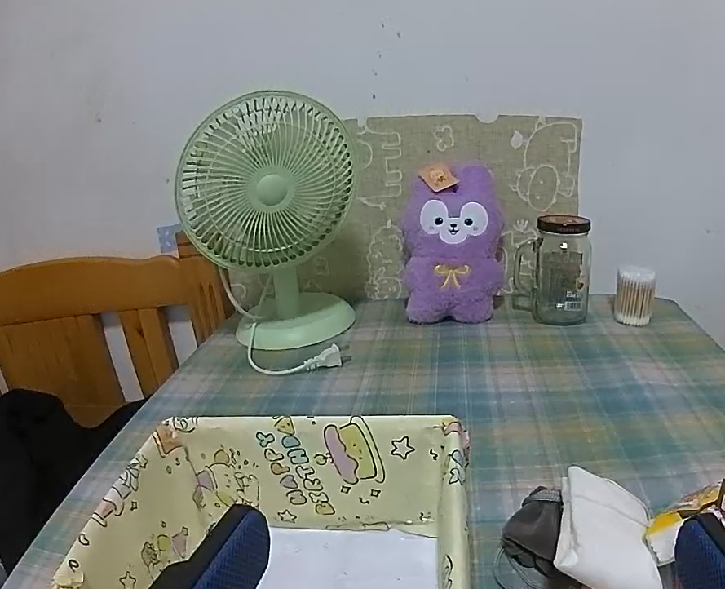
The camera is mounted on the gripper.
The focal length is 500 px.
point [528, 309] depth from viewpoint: 69.6 centimetres.
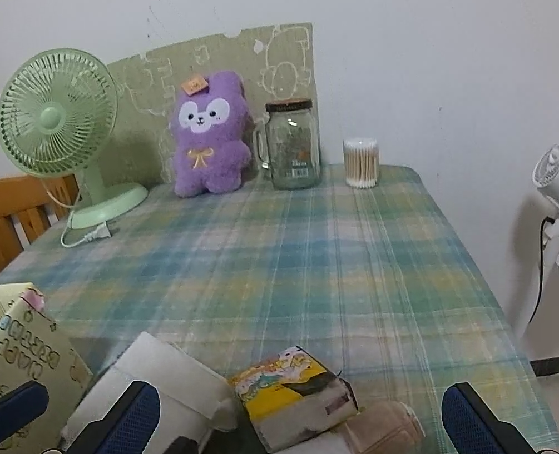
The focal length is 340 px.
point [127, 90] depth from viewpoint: 61.1 centimetres.
